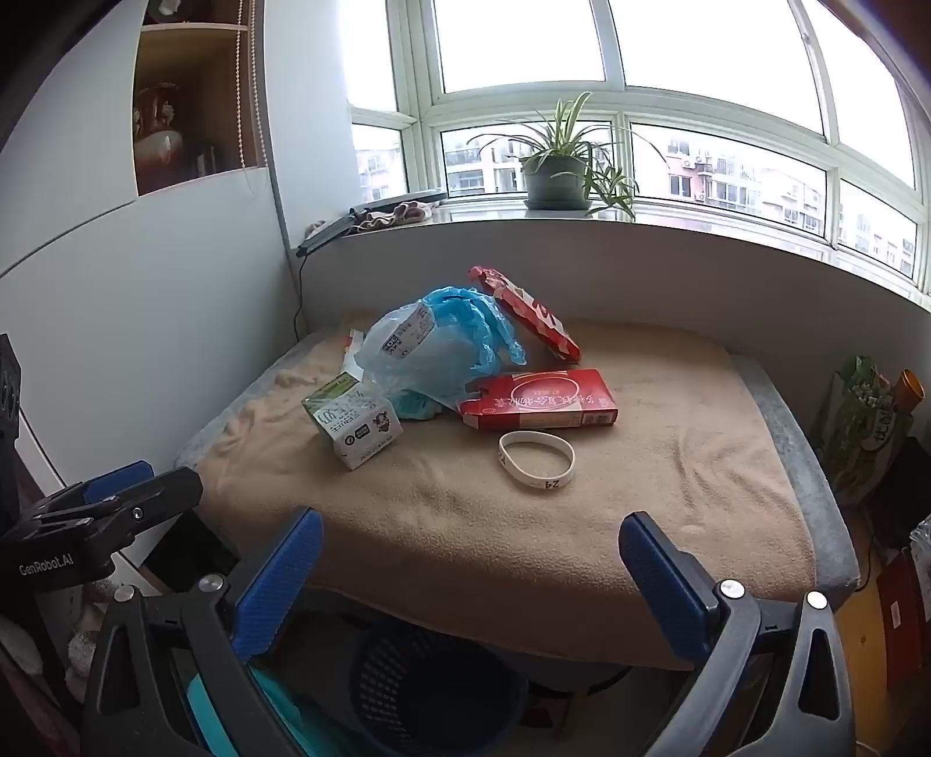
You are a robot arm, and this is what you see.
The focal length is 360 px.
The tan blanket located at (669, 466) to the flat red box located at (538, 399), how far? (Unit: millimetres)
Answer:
142 millimetres
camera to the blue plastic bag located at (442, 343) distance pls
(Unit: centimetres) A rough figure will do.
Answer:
37 centimetres
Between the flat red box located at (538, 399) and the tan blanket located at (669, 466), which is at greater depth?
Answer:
the flat red box
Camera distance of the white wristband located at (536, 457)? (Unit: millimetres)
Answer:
313 millimetres
